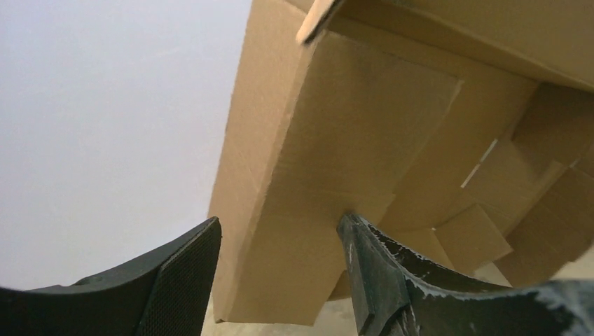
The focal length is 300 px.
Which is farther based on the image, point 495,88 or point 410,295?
point 495,88

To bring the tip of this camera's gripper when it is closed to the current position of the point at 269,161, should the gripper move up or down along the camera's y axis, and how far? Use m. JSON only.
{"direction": "up", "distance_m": 0.028}

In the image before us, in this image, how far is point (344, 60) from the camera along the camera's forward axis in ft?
0.340

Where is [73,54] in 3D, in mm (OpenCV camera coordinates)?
(-222, -114, 290)

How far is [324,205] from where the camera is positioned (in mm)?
139

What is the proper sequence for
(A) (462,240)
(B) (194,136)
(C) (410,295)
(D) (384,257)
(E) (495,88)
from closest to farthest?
(C) (410,295), (D) (384,257), (E) (495,88), (A) (462,240), (B) (194,136)

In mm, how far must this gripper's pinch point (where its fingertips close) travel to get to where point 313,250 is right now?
23

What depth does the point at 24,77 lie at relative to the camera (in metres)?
0.271

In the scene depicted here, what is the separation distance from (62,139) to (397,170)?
331 mm

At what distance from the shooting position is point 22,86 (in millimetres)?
272

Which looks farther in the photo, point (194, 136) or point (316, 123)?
point (194, 136)

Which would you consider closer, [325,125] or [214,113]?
[325,125]

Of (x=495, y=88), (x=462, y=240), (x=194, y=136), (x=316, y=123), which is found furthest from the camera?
(x=194, y=136)

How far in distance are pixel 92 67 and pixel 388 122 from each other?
1.044 feet

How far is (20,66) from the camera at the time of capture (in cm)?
26.8

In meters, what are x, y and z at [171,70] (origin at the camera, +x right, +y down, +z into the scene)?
(-0.155, -0.119, 0.356)

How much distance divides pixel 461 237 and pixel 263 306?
22.3 centimetres

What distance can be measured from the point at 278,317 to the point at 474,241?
21.2 cm

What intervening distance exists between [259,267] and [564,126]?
266 mm

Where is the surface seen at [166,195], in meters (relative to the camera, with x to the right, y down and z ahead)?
(-0.177, 0.033, 0.392)

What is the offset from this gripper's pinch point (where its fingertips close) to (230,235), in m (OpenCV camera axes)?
(-0.029, 0.010, 0.009)

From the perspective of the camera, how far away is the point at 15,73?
267 millimetres

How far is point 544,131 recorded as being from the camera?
0.253 m

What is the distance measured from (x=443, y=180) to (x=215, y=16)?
1.078 feet

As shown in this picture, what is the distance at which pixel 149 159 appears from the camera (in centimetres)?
36.6

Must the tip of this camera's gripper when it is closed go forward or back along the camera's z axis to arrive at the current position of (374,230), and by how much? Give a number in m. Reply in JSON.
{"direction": "back", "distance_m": 0.028}

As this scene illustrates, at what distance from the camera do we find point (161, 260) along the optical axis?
89 millimetres
